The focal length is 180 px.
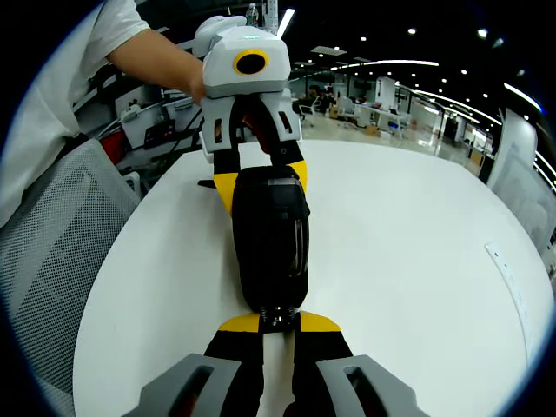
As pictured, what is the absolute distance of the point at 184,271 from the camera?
163mm

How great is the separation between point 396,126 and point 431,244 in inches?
190.75

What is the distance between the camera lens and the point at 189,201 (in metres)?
0.264

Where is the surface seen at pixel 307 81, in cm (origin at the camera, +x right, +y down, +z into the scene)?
(82.6, -435.2, 453.3)

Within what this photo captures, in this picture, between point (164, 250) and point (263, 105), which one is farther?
point (164, 250)

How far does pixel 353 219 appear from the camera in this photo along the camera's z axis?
0.730 feet

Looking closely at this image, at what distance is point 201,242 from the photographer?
195 millimetres

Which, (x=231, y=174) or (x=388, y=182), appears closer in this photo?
(x=231, y=174)

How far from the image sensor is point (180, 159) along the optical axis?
44.1 centimetres

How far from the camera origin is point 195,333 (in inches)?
4.53

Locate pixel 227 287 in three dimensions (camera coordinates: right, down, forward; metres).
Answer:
(-0.048, 0.060, 0.151)

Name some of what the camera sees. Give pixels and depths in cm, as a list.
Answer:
- blade hook (276,317): 11.4 cm

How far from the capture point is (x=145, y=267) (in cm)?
16.2

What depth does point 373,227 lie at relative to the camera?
0.209 metres

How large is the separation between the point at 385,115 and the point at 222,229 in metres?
4.859

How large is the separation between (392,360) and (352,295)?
0.069 metres

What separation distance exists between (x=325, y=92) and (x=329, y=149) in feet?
19.186
